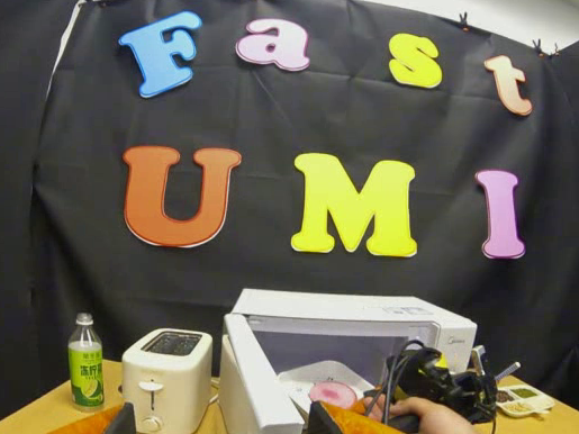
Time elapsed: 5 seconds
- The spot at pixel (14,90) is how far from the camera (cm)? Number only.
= 68.3
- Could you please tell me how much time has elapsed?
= The time elapsed is 5 seconds.
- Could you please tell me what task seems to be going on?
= Using the microwave, perhaps loading or unloading it.
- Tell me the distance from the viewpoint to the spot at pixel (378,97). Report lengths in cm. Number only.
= 97.0
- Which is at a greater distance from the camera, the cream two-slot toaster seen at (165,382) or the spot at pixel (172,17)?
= spot at pixel (172,17)
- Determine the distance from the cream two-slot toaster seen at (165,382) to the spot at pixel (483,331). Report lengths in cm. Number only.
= 86.8
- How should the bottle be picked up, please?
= Grip it gently around its middle, keeping it upright.
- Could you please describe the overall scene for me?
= Several kitchen items stand on a light wooden table, including a drink bottle with a green label, a cream toaster and a white microwave with its door open. A hand and some dark equipment are in front of the microwave. Behind them, a black cloth backdrop carries colourful letters spelling "Fast UMI".
